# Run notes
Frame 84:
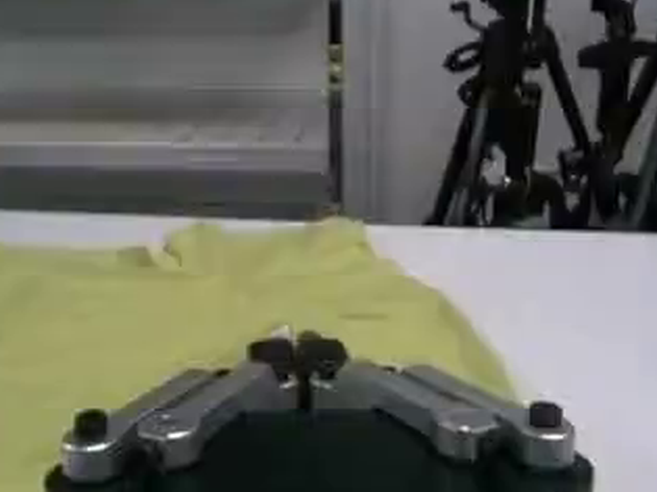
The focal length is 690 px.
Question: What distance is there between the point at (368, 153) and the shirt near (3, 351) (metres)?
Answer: 1.09

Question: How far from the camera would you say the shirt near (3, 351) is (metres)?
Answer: 0.37

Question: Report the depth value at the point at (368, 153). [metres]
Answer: 1.40

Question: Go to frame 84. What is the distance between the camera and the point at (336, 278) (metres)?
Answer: 0.45

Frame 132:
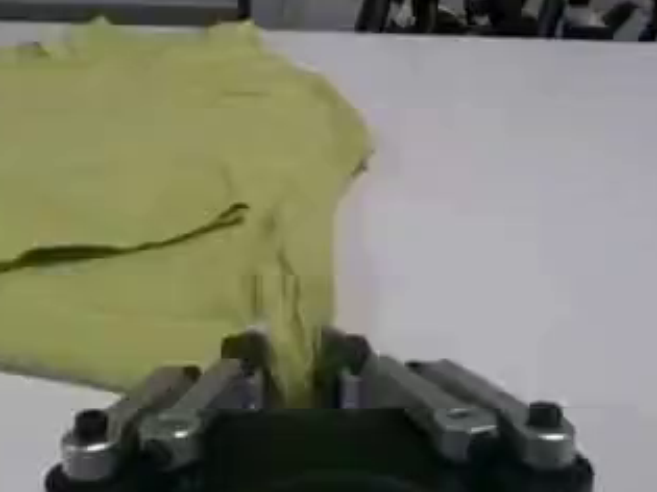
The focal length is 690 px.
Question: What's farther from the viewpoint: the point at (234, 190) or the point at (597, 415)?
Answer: point at (234, 190)

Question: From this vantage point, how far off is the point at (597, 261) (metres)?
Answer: 0.29

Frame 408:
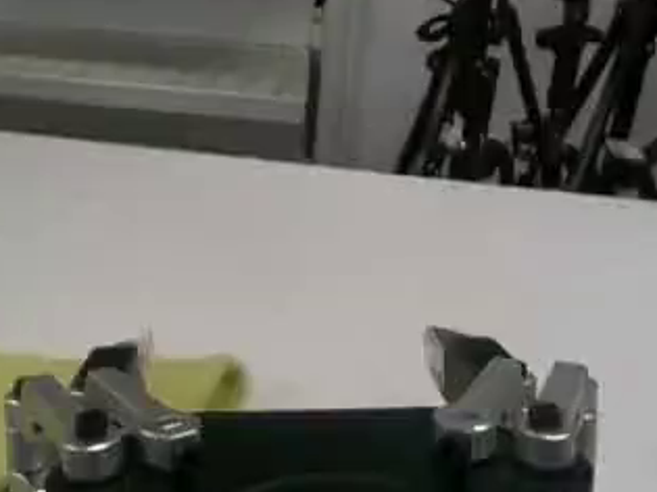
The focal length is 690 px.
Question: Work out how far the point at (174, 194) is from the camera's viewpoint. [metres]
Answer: 0.55

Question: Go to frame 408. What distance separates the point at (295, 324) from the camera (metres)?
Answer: 0.40

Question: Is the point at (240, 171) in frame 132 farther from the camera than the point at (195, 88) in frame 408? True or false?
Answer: false

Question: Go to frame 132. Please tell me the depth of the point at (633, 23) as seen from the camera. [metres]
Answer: 1.22

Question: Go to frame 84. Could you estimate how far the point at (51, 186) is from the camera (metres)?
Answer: 1.43

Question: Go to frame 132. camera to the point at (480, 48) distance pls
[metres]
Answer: 0.52

